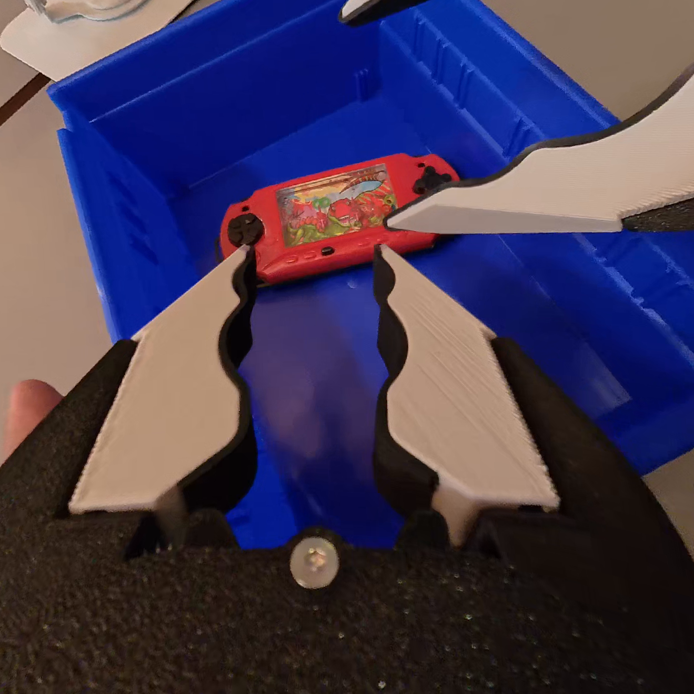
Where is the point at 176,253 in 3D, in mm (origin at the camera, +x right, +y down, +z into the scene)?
(-111, -62, 259)

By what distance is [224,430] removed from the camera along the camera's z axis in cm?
7.4

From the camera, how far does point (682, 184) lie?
3.46 inches

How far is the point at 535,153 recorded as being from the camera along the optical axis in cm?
9.9

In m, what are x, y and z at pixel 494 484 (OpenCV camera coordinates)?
(0.022, 0.020, 0.070)

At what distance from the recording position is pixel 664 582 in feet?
0.202

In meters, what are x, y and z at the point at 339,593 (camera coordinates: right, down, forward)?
(-0.001, 0.028, 0.054)

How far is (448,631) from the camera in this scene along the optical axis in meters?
0.052

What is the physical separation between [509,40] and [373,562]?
0.710ft

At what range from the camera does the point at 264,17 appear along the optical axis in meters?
0.220

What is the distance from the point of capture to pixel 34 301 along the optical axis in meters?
0.287

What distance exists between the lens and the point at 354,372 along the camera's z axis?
250 mm

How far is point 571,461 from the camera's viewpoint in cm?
7.4
